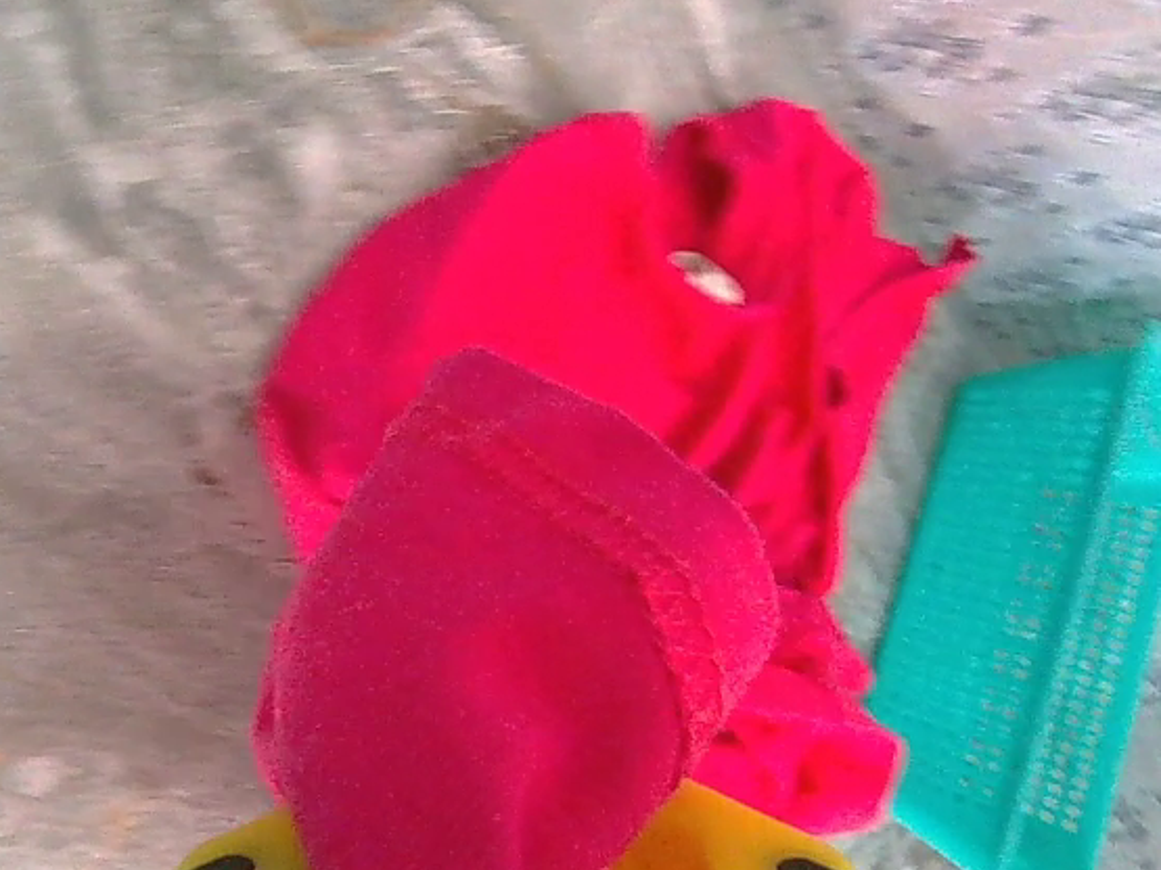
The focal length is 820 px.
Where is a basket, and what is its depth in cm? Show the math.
Location: (1046, 632)
Endpoints: (959, 867), (1088, 354)
Span in the image = √((1088 - 959)² + (867 - 354)²) = 529 px
Actual span ≈ 30.4 cm
Distance from the camera = focal length × actual span / span in the image = 820 × 30.4 / 529 = 47.1 cm
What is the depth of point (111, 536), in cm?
20.1
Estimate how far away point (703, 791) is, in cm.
7.3
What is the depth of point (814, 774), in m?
0.32
